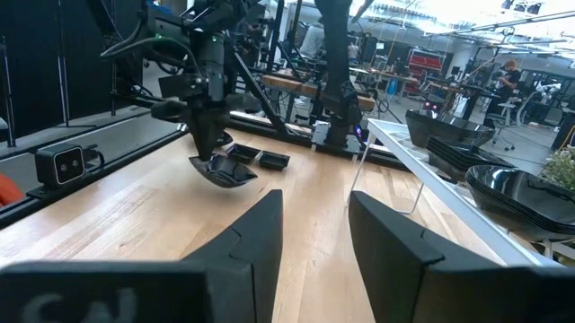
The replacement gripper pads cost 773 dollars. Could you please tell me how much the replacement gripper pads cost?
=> 773 dollars
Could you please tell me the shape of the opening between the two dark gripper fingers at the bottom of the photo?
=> It is a roughly V-shaped gap that is narrower at the top and wider at the bottom.
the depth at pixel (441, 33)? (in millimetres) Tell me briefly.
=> It's roughly 3787 millimeters from the lens.
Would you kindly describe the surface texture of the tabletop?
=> The tabletop has a light wood-grain look with visible plank lines.
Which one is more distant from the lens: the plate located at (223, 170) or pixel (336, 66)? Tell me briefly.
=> pixel (336, 66)
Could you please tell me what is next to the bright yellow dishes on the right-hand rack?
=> The dishes on the right are actually black rather than bright yellow, and there is a green plant beside them.
